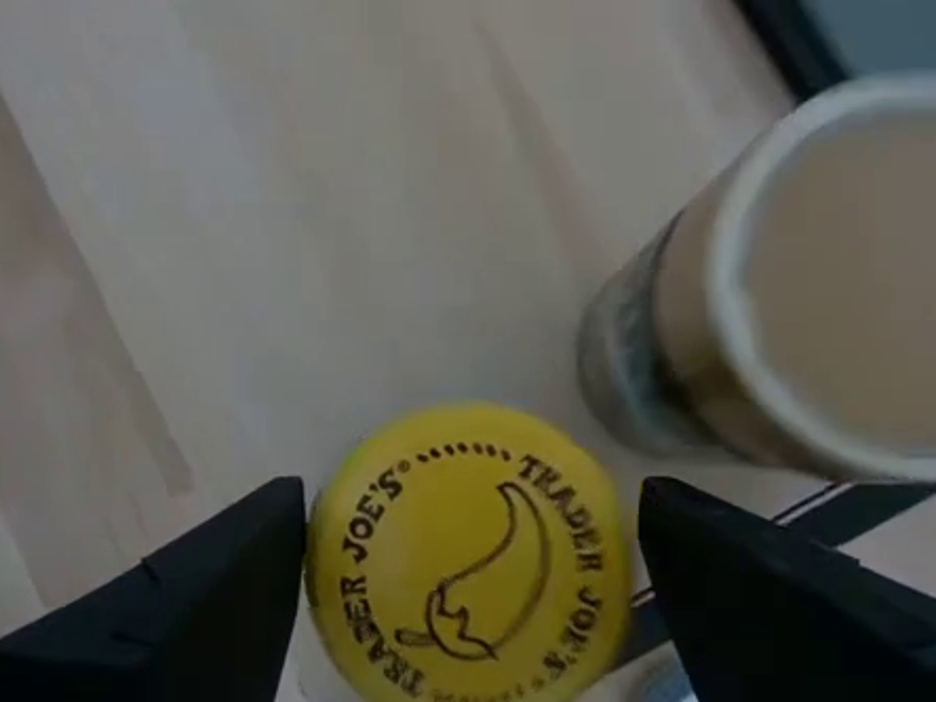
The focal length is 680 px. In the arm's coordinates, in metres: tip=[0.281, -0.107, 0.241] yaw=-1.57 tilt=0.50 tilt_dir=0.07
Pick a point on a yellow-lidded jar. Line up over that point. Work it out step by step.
Yellow-lidded jar: at (466, 570)
Spot straight below the gripper: (474, 499)
Error right in the image ≈ -0.002 m
Error up in the image ≈ -0.008 m
Image right, in the arm's axes = (cos(yaw), sin(yaw)) = (cos(-1.57), sin(-1.57)) = (0.001, -1.000)
Image up, in the arm's axes = (-sin(yaw), cos(yaw)) = (1.000, 0.001)
Move = error right × image right + error up × image up = -0.002 × (0.001, -1.000) + (-0.008) × (1.000, 0.001) = (-0.008, 0.002) m
New position = tip + move = (0.281, -0.107) + (-0.008, 0.002) = (0.273, -0.105) m
Length of the move = √((-0.008)² + 0.002²) = 0.008 m
Lined up before the move (within 0.02 m)? 0.008 < 0.02, so yes
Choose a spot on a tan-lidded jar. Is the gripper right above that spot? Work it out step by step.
Tan-lidded jar: at (867, 262)
Spot straight below the gripper: (474, 499)
Error right in the image ≈ 0.058 m
Error up in the image ≈ 0.035 m
Image right, in the arm's axes = (cos(yaw), sin(yaw)) = (cos(-1.57), sin(-1.57)) = (0.001, -1.000)
Image up, in the arm's axes = (-sin(yaw), cos(yaw)) = (1.000, 0.001)
Move = error right × image right + error up × image up = 0.058 × (0.001, -1.000) + 0.035 × (1.000, 0.001) = (0.035, -0.058) m
New position = tip + move = (0.281, -0.107) + (0.035, -0.058) = (0.316, -0.165) m
Length of the move = √(0.035² + (-0.058)²) = 0.068 m
Lined up (within 0.02 m)? 0.068 ≥ 0.02, so no
